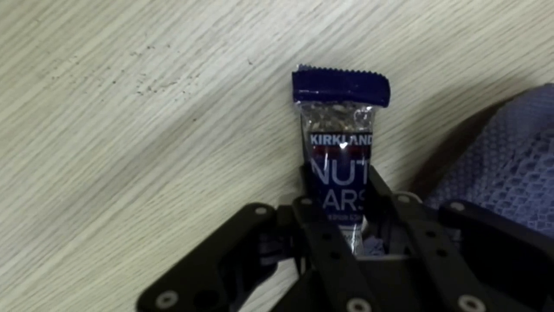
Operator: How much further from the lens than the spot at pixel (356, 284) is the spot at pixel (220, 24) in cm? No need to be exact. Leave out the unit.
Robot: 8
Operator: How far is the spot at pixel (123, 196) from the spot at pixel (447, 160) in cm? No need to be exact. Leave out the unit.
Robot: 18
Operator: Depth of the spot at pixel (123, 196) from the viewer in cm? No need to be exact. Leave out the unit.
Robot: 18
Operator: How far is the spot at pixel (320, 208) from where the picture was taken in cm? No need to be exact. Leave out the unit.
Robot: 12
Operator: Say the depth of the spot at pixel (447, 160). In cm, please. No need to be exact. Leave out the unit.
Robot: 17
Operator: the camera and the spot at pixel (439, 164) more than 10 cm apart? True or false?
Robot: True.
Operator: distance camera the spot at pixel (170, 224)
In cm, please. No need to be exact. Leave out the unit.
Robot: 19
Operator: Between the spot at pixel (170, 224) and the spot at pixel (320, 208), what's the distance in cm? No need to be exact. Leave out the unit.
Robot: 11
